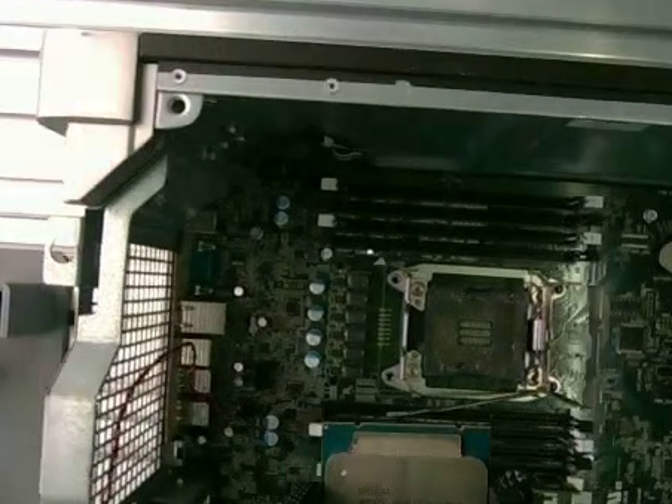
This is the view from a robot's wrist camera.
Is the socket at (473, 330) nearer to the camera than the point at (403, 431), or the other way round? point at (403, 431)
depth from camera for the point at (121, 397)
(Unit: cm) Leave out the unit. 23.2
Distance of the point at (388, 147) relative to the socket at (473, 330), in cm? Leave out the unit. 11.4
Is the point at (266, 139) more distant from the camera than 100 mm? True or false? true
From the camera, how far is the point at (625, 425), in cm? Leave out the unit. 32.6
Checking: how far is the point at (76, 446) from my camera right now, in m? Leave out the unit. 0.190
